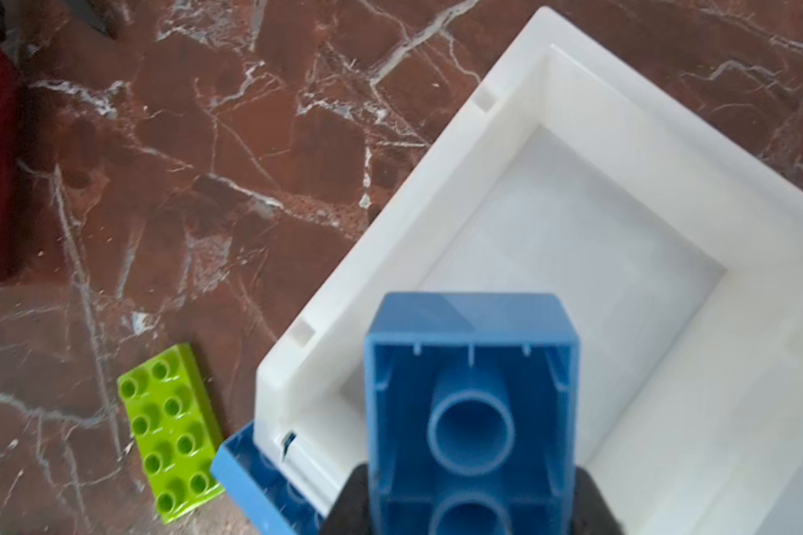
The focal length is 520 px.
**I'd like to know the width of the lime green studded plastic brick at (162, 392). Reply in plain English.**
Around 0.036 meters across.

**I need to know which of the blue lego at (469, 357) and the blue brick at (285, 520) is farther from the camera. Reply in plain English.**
The blue brick is further.

